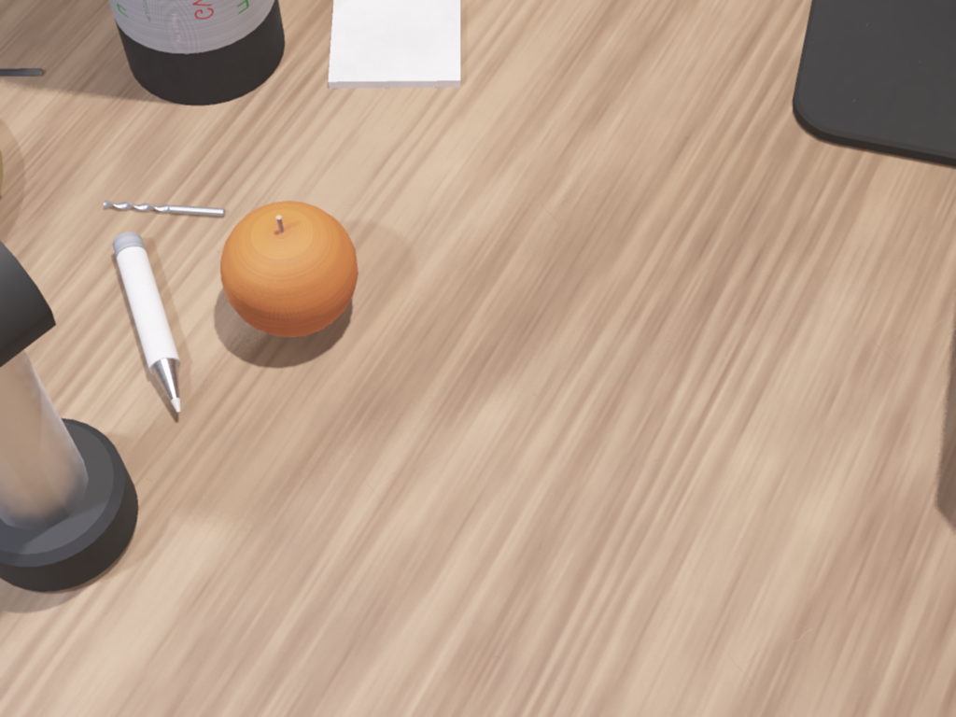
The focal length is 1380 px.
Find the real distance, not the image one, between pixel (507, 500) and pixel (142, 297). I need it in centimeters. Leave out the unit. 20.4
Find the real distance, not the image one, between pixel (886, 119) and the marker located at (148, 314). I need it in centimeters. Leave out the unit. 39.4
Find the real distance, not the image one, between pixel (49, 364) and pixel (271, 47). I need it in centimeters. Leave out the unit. 21.4
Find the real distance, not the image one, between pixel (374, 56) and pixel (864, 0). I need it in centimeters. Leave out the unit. 27.7
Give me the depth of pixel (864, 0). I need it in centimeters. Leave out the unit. 77.8
